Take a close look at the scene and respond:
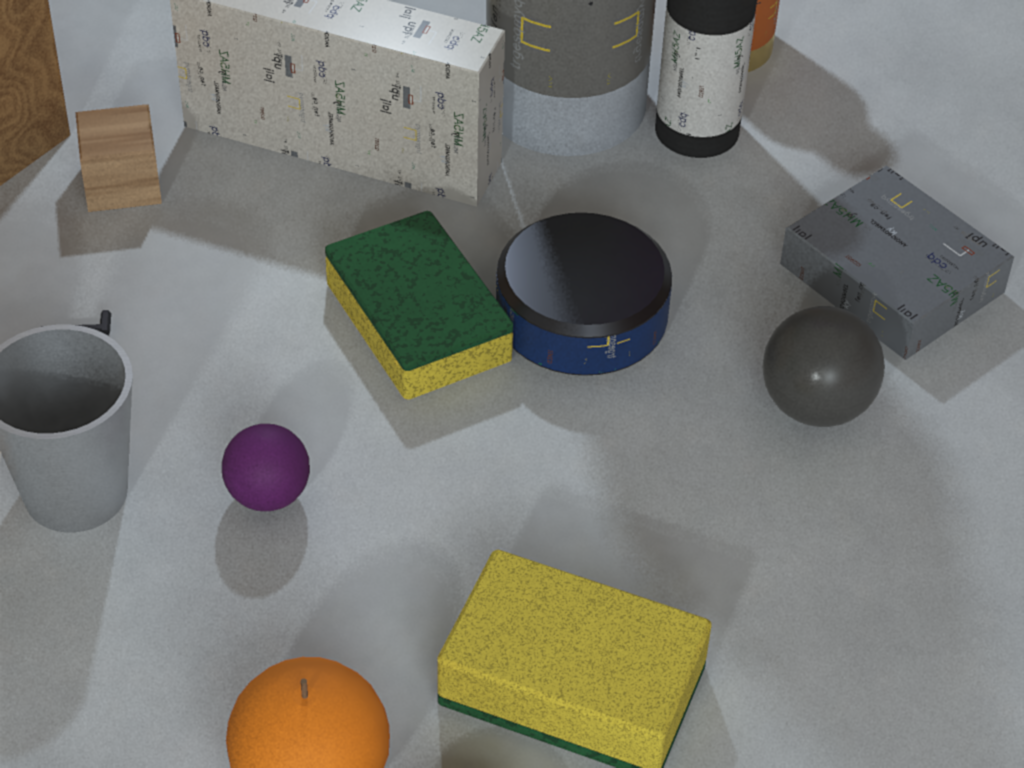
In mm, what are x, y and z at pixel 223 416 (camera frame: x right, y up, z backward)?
(-136, -15, -1038)

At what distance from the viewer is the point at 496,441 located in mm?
1032

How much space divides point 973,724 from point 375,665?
0.255 metres

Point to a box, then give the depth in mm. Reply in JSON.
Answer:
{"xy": [348, 87], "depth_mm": 1110}

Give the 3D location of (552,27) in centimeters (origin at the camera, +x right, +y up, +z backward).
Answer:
(2.0, 17.9, -110.5)

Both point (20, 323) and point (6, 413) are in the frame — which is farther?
point (20, 323)

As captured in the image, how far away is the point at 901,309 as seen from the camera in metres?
1.059

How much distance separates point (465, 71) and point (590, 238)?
102 millimetres

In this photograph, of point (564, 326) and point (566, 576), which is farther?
point (564, 326)

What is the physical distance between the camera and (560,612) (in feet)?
3.034

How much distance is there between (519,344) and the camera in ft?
3.475

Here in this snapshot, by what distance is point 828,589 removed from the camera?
97.8cm

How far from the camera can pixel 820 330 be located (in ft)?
3.305

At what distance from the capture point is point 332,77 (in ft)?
3.640

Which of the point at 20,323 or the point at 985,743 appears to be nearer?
the point at 985,743

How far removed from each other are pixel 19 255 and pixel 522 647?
363 millimetres

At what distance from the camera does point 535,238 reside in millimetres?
1074

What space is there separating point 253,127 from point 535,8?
0.166 metres
